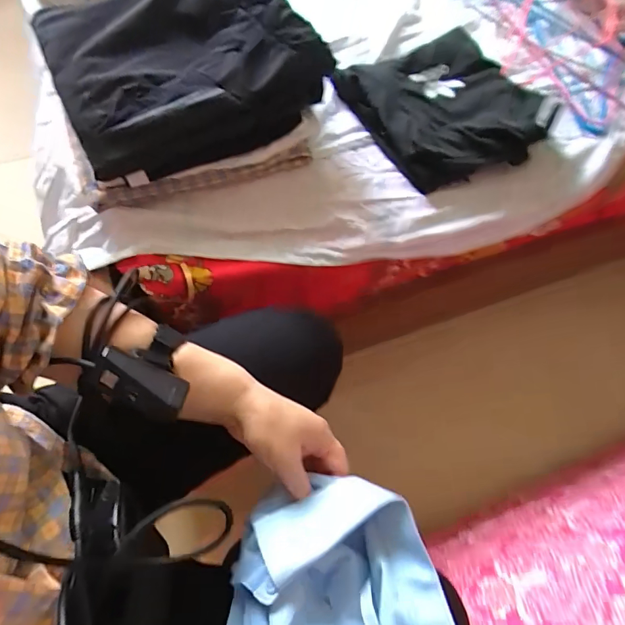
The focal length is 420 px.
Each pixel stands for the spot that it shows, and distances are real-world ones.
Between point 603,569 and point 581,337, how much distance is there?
2.057 ft

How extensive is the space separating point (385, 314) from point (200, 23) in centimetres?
54.3

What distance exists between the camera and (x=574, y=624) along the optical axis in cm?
45.5

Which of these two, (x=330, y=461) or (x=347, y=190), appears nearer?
(x=330, y=461)

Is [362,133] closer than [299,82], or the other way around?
[299,82]

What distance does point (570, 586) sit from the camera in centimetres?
49.1

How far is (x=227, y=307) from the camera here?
1.747ft

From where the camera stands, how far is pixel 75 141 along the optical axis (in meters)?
0.510

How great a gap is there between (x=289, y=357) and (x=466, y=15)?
0.626 m

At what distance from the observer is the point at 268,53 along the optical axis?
0.473m

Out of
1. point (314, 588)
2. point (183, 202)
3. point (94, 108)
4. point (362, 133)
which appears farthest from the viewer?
point (362, 133)

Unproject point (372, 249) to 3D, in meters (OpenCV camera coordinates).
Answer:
(0.076, -0.081, 0.532)

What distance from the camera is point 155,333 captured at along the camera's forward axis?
356 mm

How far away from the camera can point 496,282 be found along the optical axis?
2.730 feet

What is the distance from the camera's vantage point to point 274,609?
1.090 feet

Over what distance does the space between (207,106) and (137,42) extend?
14.1cm

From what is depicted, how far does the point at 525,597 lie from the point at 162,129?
0.669m

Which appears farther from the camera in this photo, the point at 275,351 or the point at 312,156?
the point at 312,156

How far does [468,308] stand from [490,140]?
1.437ft

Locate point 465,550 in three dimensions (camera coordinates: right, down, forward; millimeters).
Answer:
(211, 330, 578)

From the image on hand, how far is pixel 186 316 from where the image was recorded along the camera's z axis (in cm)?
53.9

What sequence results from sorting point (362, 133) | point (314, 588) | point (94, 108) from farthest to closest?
1. point (362, 133)
2. point (94, 108)
3. point (314, 588)

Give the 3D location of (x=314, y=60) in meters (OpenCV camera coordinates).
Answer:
(0.002, -0.294, 0.487)
